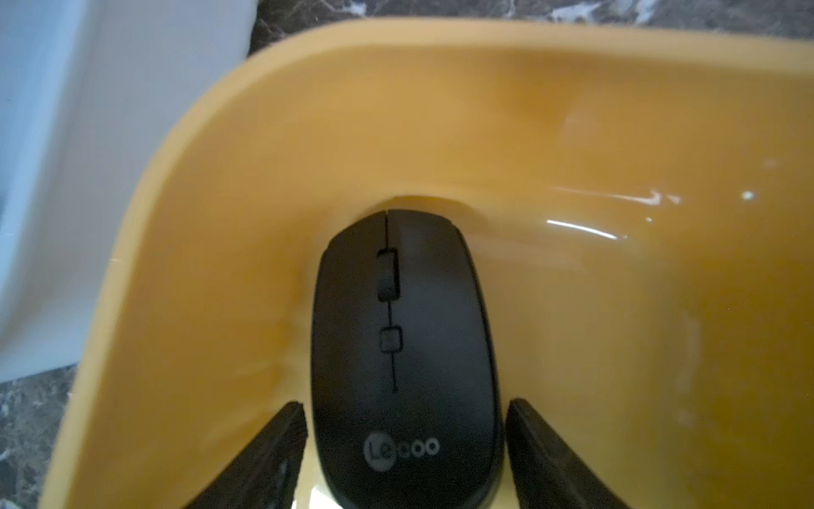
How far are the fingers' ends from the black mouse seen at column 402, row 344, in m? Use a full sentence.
The distance from the fingertips to the black mouse seen at column 402, row 344 is 0.031 meters.
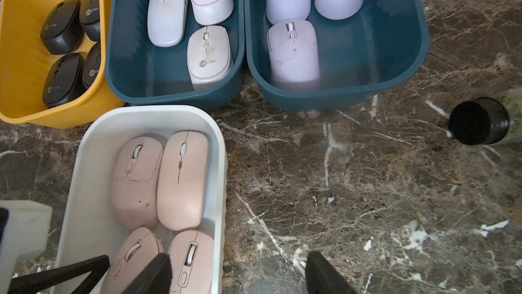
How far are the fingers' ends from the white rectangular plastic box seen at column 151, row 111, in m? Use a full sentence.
The distance from the fingertips to the white rectangular plastic box seen at column 151, row 111 is 0.179 meters.
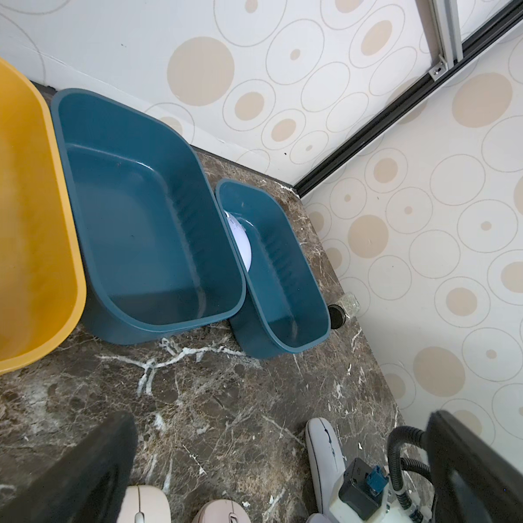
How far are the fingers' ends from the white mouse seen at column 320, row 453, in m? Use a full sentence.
The distance from the fingertips to the white mouse seen at column 320, row 453 is 0.328 meters.
